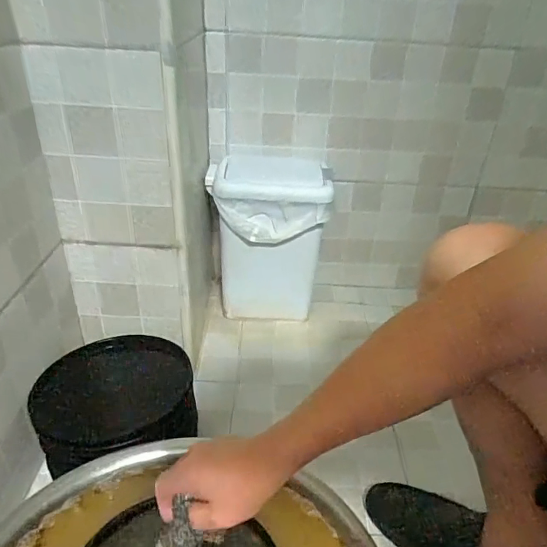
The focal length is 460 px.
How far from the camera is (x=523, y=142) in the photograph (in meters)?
1.133

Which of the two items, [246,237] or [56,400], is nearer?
[56,400]

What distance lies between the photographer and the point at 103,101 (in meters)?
0.709

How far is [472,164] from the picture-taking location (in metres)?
1.171

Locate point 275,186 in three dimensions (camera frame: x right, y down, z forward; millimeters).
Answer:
(5, -177, 958)

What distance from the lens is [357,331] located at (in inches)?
43.75

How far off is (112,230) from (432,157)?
31.03 inches

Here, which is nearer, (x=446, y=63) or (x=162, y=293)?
(x=162, y=293)

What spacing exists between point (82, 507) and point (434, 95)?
3.327 feet

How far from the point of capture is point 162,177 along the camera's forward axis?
0.736 metres

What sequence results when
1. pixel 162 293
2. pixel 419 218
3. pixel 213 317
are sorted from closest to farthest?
1. pixel 162 293
2. pixel 213 317
3. pixel 419 218

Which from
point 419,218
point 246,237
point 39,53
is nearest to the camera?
point 39,53

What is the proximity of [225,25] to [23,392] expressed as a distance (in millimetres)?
830

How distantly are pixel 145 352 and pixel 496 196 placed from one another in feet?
2.976

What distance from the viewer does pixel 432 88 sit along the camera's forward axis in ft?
3.345

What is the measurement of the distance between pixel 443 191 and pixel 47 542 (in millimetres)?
1100

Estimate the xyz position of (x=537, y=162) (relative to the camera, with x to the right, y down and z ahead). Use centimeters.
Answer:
(65.3, -27.3, 114.5)

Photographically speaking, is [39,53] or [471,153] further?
[471,153]

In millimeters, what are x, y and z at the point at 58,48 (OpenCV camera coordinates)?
(-293, -306, 644)

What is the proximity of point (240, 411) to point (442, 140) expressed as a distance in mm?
798

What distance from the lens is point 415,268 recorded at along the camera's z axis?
127.7cm

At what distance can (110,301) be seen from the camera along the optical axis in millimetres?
861

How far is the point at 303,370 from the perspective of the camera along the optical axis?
3.293 ft
